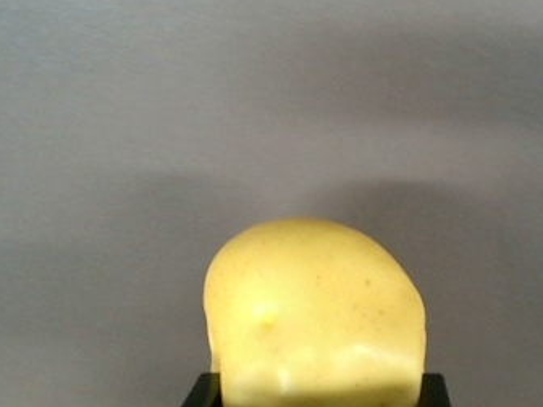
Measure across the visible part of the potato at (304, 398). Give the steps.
Real span: about 4.3 cm
Opposite edges: (222, 398), (419, 398)
Span in pixels = 419 - 222 = 197 px
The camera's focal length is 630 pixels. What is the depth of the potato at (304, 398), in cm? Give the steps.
Depth = focal length * real span / span in pixels = 630 * 4.3 / 197 = 13.8 cm
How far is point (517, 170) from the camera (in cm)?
21.1
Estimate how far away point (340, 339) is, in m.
0.13
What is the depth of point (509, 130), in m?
0.21
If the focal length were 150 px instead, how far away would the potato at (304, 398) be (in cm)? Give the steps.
Depth = focal length * real span / span in pixels = 150 * 4.3 / 197 = 3.3 cm
